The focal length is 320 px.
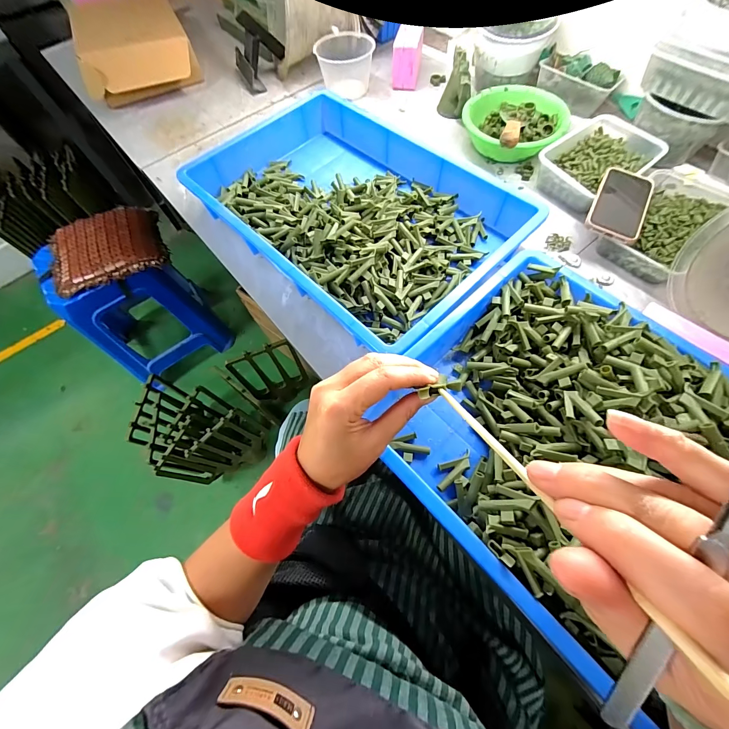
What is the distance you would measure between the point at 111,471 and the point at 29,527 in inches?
10.18

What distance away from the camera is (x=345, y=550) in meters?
0.448

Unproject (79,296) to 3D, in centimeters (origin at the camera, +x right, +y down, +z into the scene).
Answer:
(-78.4, -18.6, 89.0)

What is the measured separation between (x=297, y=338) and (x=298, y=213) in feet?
0.849

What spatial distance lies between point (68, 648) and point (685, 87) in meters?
1.085

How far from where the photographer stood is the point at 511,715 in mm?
378

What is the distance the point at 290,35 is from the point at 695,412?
3.457ft

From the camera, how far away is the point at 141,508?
1.290 m

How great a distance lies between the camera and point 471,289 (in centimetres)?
45.1

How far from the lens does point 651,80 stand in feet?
1.956

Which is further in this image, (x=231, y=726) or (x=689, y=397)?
(x=689, y=397)

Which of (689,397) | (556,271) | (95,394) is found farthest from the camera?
(95,394)

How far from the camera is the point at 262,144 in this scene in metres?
0.675

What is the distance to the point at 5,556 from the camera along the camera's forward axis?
1.037 meters

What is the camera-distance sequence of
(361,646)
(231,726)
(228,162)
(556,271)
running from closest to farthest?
(231,726)
(361,646)
(556,271)
(228,162)

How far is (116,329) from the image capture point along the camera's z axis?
1317 millimetres

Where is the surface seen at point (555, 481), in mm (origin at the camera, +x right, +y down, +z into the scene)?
(79, 49, 134)

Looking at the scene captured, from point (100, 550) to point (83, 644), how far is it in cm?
133.0

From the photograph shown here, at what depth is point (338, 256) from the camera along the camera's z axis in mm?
547

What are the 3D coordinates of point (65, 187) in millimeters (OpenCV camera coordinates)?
(-1233, -731, 1336)

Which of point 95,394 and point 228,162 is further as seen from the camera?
point 95,394

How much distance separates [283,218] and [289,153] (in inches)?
9.64
